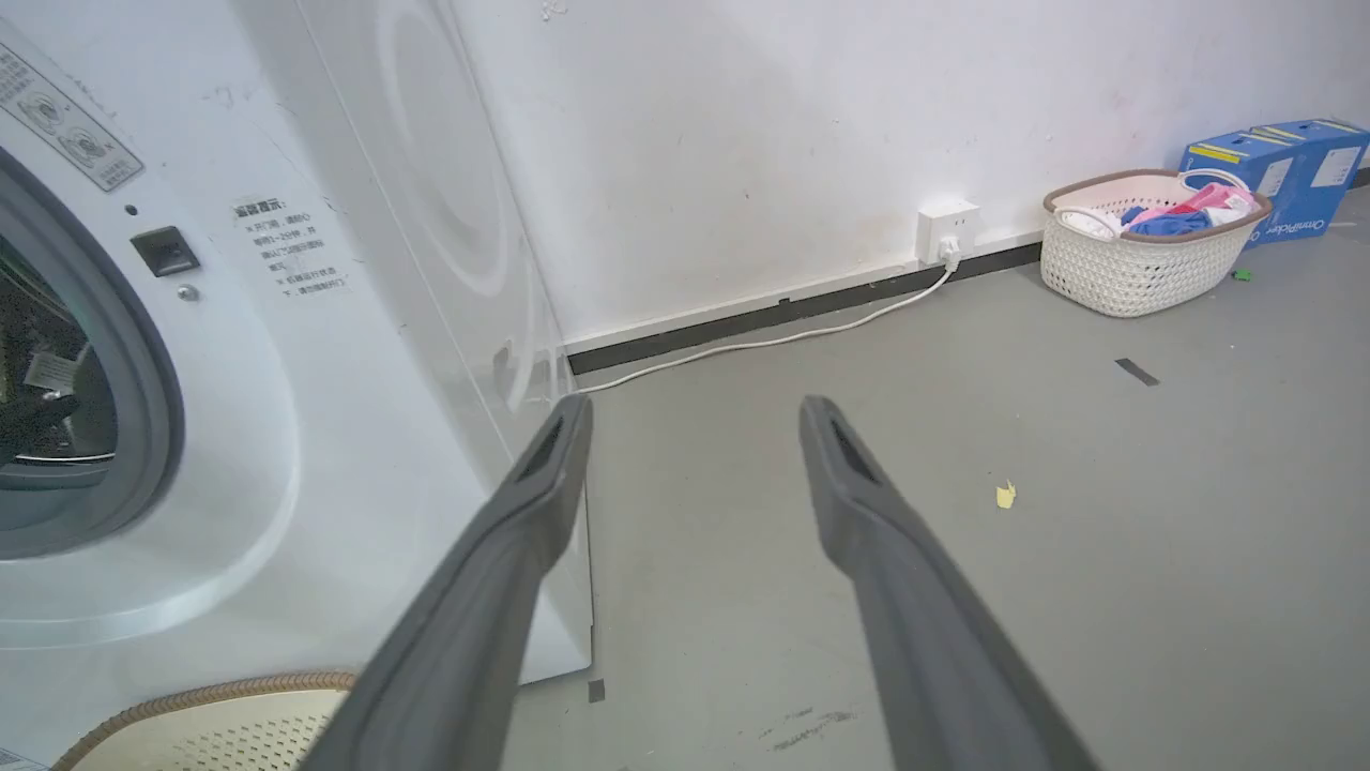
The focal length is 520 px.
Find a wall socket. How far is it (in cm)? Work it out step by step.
Position in the image: (948, 221)
Endpoints: (915, 238), (980, 224)
Apparent span = sqrt((980 - 915)^2 + (238 - 224)^2) = 66 px
True span ≈ 11.0 cm
Distance = focal length * true span / apparent span = 520 * 11.0 / 66 = 86.7 cm
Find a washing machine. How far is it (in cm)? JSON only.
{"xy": [273, 298], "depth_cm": 25.0}
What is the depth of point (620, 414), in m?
0.846
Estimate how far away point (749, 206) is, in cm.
83.5
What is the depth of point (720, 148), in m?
0.780
